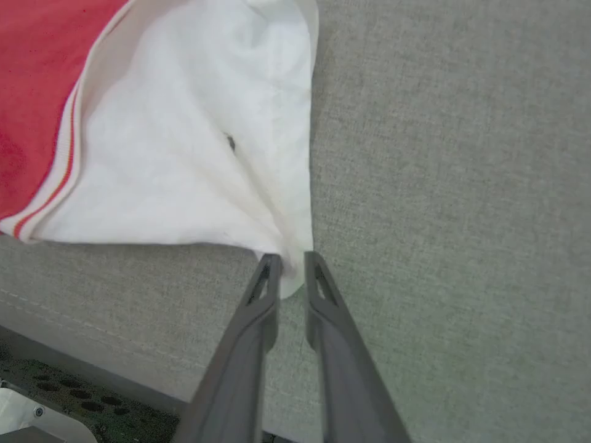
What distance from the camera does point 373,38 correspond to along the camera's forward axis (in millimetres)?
149

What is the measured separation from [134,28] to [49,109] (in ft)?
0.203

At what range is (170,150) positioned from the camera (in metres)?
0.147

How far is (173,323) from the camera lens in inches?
6.10

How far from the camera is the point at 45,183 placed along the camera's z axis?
0.154 m

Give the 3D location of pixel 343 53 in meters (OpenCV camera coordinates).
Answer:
(0.024, -0.084, 0.151)

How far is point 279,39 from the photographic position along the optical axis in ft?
0.461

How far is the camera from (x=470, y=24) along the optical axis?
0.468 ft

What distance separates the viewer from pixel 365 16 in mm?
149

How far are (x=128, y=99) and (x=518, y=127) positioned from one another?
18.9 centimetres

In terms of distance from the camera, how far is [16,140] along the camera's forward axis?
0.156 metres

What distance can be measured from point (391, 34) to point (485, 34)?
44mm

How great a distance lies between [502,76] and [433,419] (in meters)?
0.158

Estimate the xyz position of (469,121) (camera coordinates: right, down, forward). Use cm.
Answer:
(8.2, -4.7, 14.3)

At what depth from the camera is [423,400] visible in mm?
128

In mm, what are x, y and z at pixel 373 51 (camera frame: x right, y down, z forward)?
(38, -84, 149)

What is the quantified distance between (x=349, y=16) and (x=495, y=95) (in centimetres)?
8.0

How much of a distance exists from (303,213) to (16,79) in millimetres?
170
